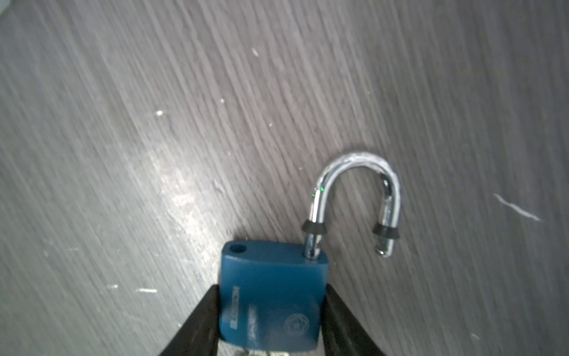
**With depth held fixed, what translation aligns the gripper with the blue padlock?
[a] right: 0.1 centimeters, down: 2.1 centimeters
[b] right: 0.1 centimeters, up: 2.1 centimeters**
[b]

